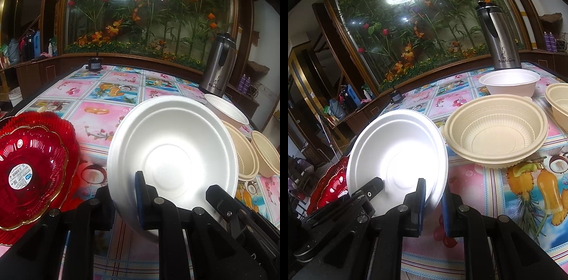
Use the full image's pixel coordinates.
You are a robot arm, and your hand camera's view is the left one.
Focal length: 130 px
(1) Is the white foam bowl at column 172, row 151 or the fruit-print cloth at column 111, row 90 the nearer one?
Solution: the white foam bowl
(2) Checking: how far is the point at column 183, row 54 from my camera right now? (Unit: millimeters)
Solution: ~1128 mm
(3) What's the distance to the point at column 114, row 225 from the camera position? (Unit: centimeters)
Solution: ~11.8 cm
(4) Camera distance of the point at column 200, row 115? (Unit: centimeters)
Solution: ~12.8 cm
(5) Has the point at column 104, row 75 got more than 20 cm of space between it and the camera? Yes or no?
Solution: yes
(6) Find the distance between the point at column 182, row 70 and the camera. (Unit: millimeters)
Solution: ~1166 mm
